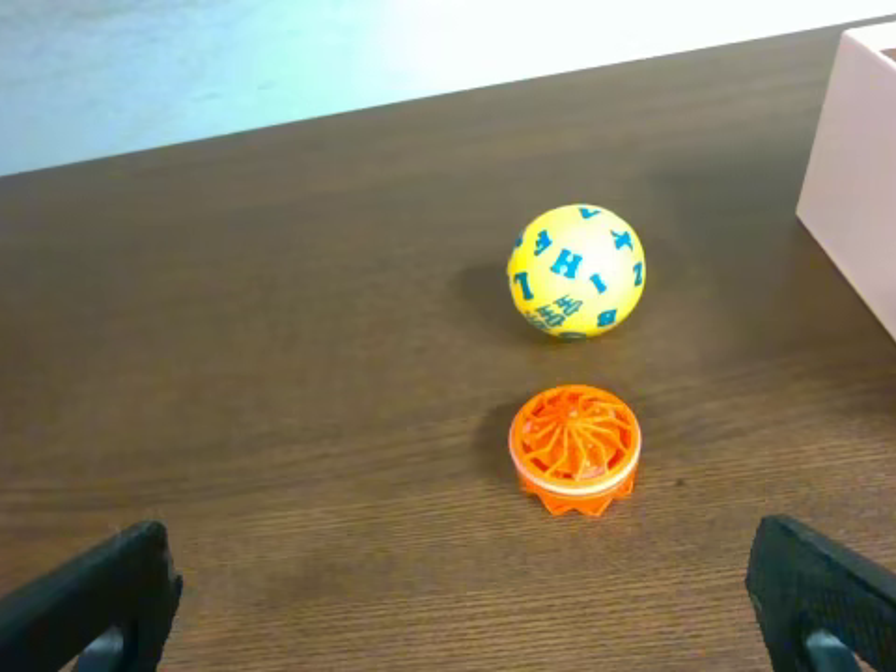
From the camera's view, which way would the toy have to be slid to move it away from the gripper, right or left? right
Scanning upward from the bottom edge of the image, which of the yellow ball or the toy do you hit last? the yellow ball
